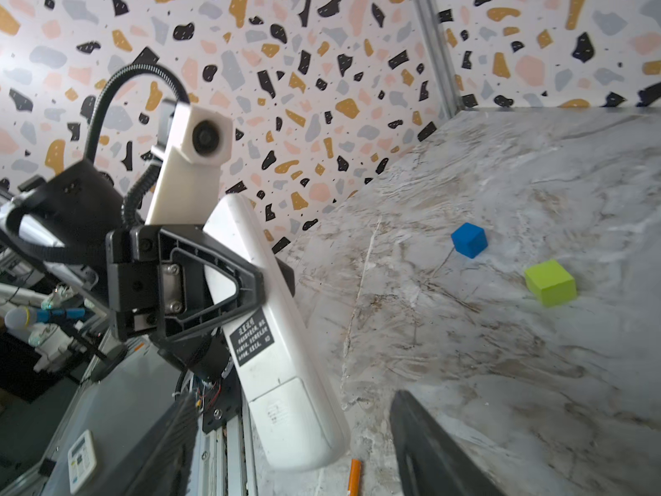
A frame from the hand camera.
**Question:** The gripper tips — how far from the blue cube at (469, 240)? Answer in a sentence.
**Answer:** The blue cube at (469, 240) is 37.4cm away.

**Question:** Looking at this frame, how far are the fingertips from the label at (252, 337)? Tell me briefly.
**Answer:** About 5.5cm.

**Question:** The green cube at (550, 282) left of the gripper? (yes/no)
**Answer:** no

**Question:** How far must the jaws travel forward to reach the level of the green cube at (550, 282)? Tell me briefly.
**Answer:** 17.6cm forward.

